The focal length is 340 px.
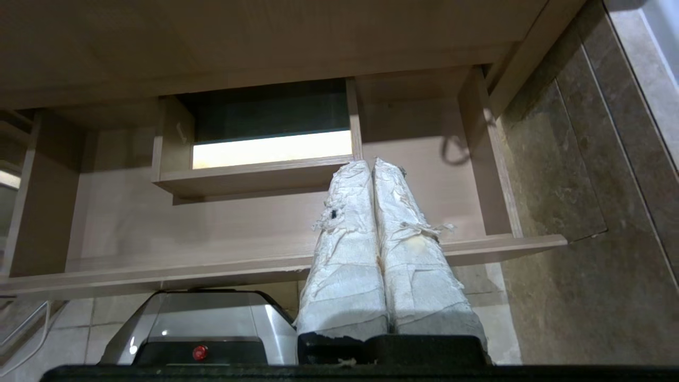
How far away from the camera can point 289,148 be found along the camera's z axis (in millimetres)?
844

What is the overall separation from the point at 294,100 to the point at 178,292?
1.753 ft

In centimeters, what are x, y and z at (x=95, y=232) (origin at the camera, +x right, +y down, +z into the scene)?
(-55.5, 8.8, 76.7)

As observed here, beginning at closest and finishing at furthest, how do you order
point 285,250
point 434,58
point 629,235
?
1. point 629,235
2. point 434,58
3. point 285,250

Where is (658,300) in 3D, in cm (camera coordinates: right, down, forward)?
(45.1, 15.2, 48.0)

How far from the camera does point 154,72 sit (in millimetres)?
587

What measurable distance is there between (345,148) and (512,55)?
0.396 m

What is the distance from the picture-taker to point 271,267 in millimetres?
530

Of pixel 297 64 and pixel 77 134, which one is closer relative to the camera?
pixel 297 64

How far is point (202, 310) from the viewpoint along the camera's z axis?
0.714 meters

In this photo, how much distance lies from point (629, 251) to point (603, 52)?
1.008ft

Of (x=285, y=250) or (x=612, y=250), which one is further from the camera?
(x=285, y=250)

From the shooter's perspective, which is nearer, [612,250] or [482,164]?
[612,250]

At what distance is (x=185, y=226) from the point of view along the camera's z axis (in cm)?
76.0

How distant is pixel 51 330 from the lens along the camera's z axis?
948 mm

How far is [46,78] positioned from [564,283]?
1.021 metres

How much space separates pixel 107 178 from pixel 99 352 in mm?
500

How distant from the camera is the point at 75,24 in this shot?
481mm

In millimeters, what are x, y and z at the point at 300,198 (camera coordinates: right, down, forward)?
(-91, 11, 770)

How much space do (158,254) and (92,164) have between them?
0.968 ft

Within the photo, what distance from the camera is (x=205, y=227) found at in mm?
758

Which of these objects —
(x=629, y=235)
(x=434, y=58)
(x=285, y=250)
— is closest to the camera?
(x=629, y=235)

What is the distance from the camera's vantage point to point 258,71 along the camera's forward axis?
2.021 feet
